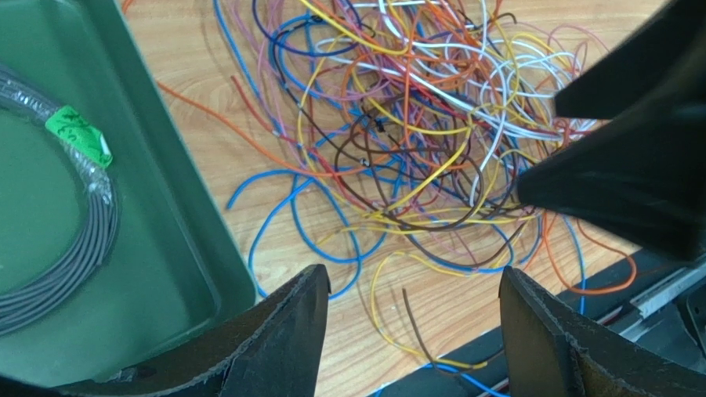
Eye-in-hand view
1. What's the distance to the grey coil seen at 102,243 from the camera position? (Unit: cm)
23.7
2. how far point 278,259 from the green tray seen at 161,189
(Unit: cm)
6.7
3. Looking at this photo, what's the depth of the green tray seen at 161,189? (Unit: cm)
26.3
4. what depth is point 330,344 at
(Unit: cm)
27.5
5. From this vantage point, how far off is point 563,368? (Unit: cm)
8.2
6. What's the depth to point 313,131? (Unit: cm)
30.6
